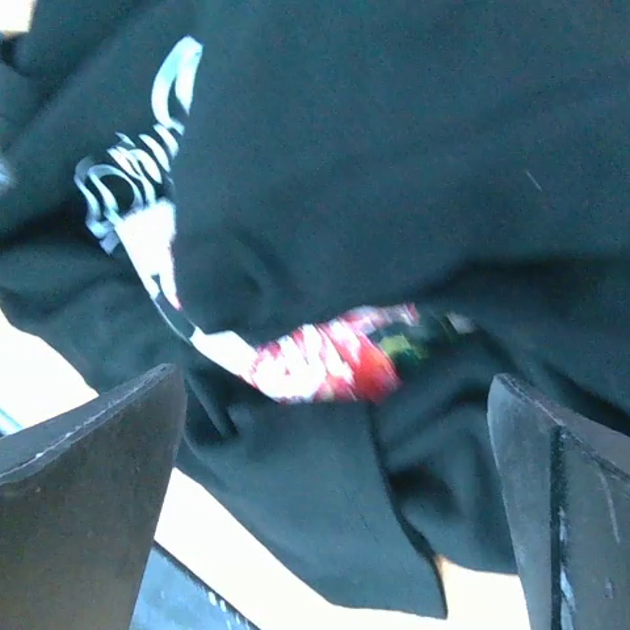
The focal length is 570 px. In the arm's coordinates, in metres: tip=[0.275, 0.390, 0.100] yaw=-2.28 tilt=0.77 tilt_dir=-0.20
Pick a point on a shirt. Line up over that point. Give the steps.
Shirt: at (541, 171)
Where the gripper would land: (407, 331)
Error right in the picture ~ 0.045 m
Error up in the picture ~ 0.053 m
Picture right, in the arm's axes = (cos(yaw), sin(yaw)) = (cos(-2.28), sin(-2.28)) = (-0.651, -0.759)
Picture up, in the arm's axes = (-sin(yaw), cos(yaw)) = (0.759, -0.651)
Move = error right * picture right + error up * picture up = 0.045 * (-0.651, -0.759) + 0.053 * (0.759, -0.651) = (0.011, -0.069) m
Target = tip + move = (0.275, 0.390) + (0.011, -0.069) = (0.286, 0.321) m
Distance to move = sqrt(0.011**2 + (-0.069)**2) = 0.070 m
Lined up before the move (within 0.02 m)? 0.070 >= 0.02, so no
